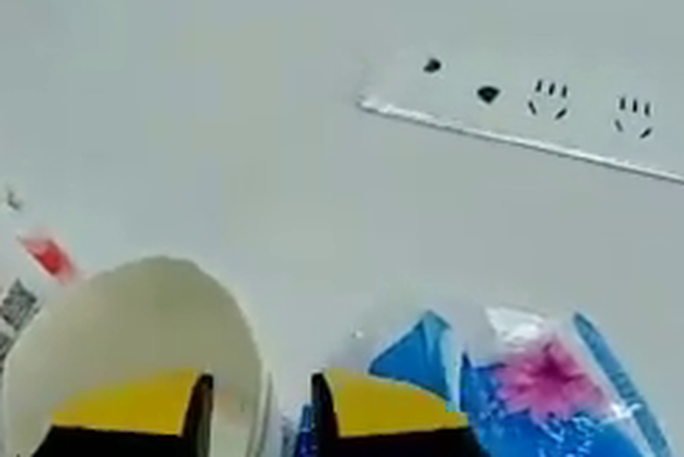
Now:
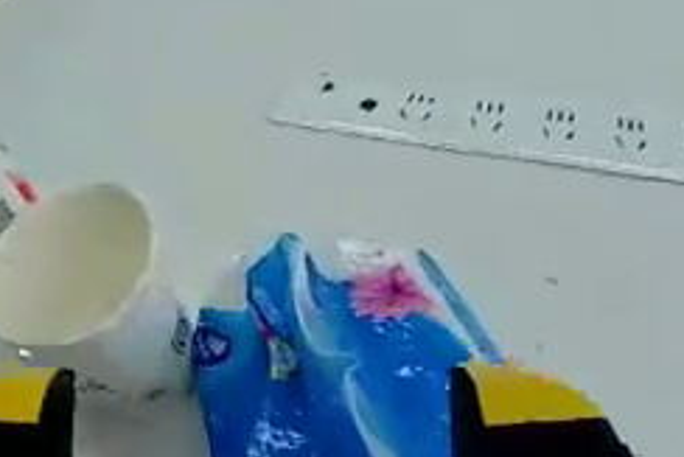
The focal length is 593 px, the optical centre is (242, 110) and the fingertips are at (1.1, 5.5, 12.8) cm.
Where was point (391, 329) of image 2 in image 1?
[562, 432]
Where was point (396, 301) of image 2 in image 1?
[557, 390]
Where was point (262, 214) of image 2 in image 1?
[369, 250]
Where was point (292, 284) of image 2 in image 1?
[449, 384]
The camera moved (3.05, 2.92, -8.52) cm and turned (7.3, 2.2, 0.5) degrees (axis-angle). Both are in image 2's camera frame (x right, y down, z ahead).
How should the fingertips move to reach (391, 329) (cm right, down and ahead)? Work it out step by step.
Same point in image 1: (562, 432)
Lens distortion: too large to triangulate
Estimated depth ≈ 20.9 cm
Right of the camera ≈ 5.6 cm
Down from the camera ≈ 8.3 cm
Offset = (right, down, depth) - fingertips = (5.6, 8.3, 20.9) - (1.1, 5.5, 12.8) = (4.5, 2.8, 8.1) cm
Between the fingers? no
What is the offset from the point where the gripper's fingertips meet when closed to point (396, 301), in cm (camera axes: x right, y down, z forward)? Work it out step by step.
Same point in image 1: (557, 390)
Lens distortion: too large to triangulate
Estimated depth ≈ 22.7 cm
Right of the camera ≈ 6.3 cm
Down from the camera ≈ 7.8 cm
Offset = (right, down, depth) - fingertips = (6.3, 7.8, 22.7) - (1.1, 5.5, 12.8) = (5.2, 2.3, 9.9) cm
Between the fingers? no
